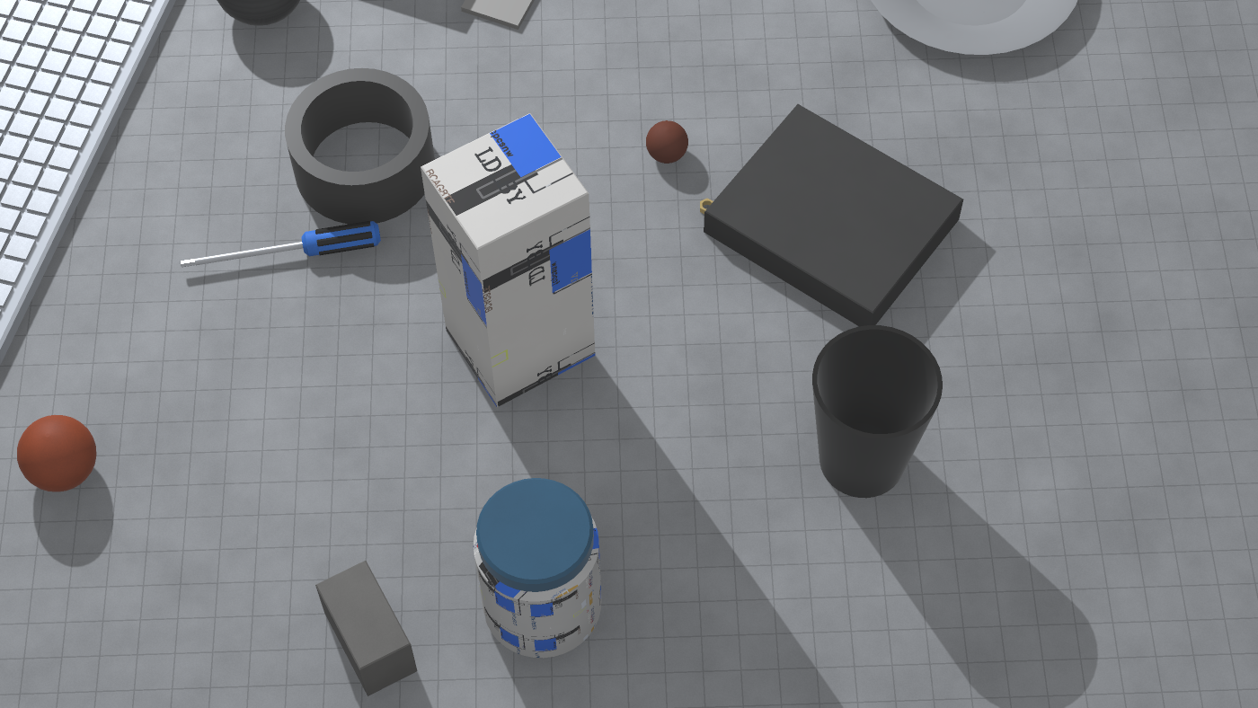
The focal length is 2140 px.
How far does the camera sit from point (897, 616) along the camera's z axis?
1.319 m

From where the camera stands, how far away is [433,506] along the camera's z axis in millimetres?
1359

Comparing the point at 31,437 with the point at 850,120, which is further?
the point at 850,120

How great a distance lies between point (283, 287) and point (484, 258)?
0.251 m

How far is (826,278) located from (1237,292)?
280 millimetres

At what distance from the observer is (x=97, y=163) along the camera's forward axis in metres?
1.490

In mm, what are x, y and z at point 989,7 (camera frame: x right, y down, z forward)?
(262, -252, 1553)

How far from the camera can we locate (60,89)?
59.22 inches

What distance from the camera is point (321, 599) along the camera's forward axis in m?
1.295

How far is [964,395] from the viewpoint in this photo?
54.98 inches

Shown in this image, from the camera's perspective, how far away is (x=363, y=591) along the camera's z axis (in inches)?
50.44

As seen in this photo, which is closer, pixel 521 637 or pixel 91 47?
pixel 521 637

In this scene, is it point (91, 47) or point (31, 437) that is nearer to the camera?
point (31, 437)

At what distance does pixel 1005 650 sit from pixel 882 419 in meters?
0.168

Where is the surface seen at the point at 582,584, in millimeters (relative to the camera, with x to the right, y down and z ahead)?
(-27, 133, 1235)

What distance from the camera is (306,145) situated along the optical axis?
4.832ft

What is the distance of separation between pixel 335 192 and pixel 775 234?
29.7 centimetres
